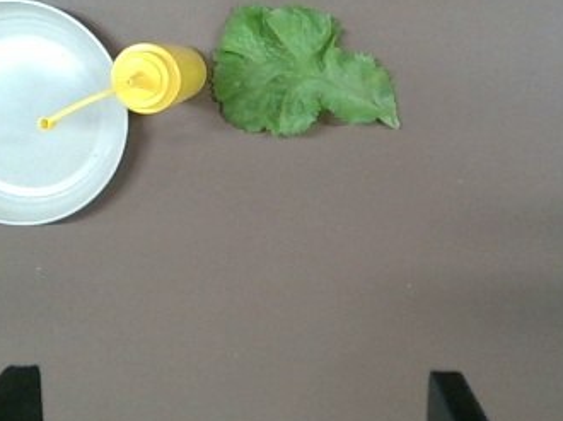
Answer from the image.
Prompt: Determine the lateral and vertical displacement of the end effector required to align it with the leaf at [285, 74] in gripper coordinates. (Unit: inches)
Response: 0.6 in to the right; 2.9 in up

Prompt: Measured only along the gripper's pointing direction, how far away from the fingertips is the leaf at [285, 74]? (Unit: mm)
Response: roughly 418 mm

